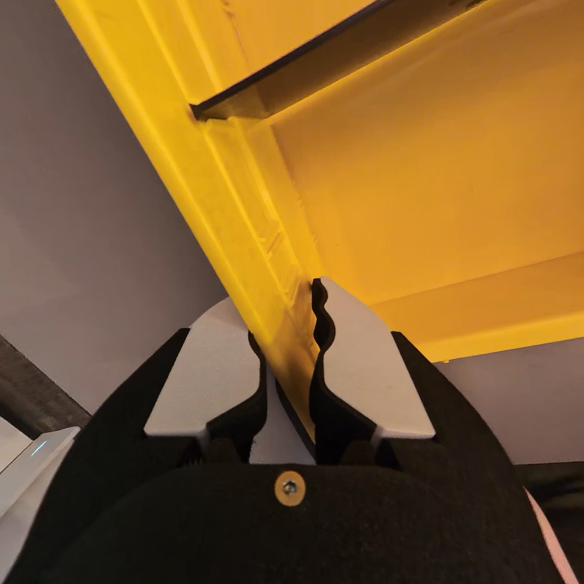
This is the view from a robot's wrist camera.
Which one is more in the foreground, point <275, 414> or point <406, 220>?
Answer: Point <406, 220>
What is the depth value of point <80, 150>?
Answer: Approx. 0.17m
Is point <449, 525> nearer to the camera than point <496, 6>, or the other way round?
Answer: Point <449, 525>
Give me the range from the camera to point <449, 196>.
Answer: Approx. 0.15m
